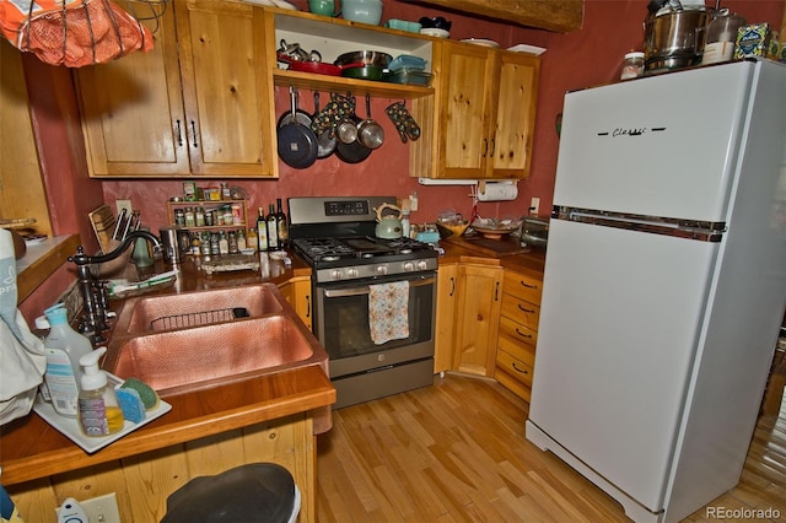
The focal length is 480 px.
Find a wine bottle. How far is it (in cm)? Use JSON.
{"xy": [281, 225], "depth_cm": 252.6}
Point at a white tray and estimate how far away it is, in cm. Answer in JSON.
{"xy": [76, 431], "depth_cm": 106.6}
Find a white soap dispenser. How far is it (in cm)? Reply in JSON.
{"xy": [63, 360], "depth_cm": 105.9}
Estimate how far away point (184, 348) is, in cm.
145.5
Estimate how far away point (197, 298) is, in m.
1.826
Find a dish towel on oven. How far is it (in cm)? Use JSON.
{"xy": [388, 311], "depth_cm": 236.7}
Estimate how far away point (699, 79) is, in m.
1.492
